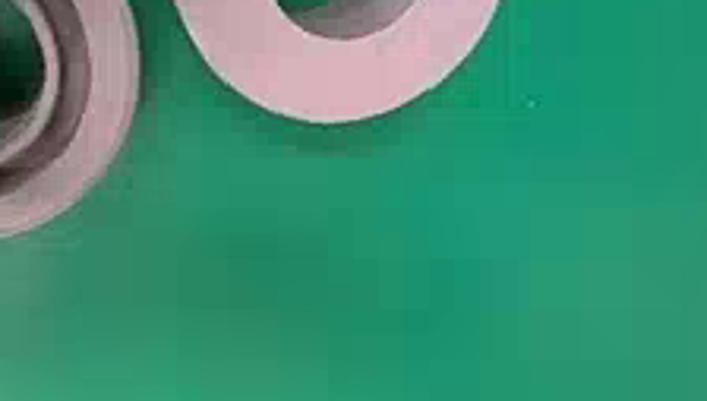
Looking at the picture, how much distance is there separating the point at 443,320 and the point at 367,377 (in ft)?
0.143

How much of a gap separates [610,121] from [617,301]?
3.79 inches

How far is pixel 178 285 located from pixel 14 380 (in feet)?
0.260

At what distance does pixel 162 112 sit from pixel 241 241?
6.3 cm

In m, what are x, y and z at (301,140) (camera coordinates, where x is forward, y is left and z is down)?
(0.264, 0.021, -0.023)

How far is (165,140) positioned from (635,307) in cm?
24.8

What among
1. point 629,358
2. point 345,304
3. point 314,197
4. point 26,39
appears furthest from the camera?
point 629,358

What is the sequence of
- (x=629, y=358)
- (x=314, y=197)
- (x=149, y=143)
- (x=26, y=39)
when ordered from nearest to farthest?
(x=26, y=39), (x=149, y=143), (x=314, y=197), (x=629, y=358)

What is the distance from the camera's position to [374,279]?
302 millimetres

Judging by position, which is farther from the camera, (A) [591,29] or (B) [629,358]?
(B) [629,358]

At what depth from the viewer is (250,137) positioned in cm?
25.6

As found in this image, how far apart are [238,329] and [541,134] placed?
15.2cm

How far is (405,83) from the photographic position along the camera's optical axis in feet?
0.726

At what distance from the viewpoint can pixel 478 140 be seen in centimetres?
29.1

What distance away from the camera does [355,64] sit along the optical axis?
213 mm

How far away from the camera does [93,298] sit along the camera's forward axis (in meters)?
0.261

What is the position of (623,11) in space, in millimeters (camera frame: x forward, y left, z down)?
(289, -105, -76)

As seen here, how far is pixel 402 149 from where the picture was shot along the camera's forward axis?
0.280 m

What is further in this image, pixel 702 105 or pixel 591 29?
pixel 702 105

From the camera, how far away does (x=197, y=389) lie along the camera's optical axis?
29.5 centimetres

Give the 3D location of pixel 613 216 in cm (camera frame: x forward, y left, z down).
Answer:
(33.2, -11.6, 0.7)

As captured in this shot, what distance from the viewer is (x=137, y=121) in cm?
23.9

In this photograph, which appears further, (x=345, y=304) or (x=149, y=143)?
(x=345, y=304)
